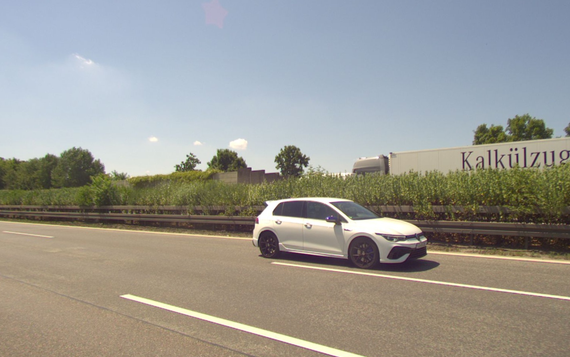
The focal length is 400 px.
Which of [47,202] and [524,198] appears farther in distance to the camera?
[47,202]

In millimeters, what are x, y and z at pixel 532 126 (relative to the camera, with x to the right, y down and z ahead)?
(18811, -3803, 29925)

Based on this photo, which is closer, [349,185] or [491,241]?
[491,241]

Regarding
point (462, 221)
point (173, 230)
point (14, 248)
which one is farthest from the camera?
point (173, 230)

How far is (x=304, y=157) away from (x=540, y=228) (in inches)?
1558

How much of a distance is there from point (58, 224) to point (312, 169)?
18675mm

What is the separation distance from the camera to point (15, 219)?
32.5 meters

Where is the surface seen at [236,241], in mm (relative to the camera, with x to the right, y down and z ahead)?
(-1255, 1580, 10365)

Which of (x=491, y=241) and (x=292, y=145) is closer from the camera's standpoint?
(x=491, y=241)

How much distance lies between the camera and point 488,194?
1046cm

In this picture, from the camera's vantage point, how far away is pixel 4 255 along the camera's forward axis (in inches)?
436

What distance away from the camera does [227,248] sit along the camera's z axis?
37.6ft

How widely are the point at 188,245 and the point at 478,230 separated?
831 centimetres

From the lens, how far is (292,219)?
9.99m

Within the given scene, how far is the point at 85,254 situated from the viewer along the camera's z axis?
35.6 feet

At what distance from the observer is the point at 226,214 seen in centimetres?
1115

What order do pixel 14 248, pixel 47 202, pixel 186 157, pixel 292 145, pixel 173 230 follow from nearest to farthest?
pixel 14 248 < pixel 173 230 < pixel 47 202 < pixel 292 145 < pixel 186 157

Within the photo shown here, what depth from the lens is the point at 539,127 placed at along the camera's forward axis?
29869mm

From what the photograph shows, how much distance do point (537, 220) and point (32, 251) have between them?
45.8 ft

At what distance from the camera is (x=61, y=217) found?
85.8ft

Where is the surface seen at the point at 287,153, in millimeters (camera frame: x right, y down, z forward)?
(305, -2862, 48349)

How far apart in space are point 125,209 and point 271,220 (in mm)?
14455

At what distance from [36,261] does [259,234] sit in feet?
18.2
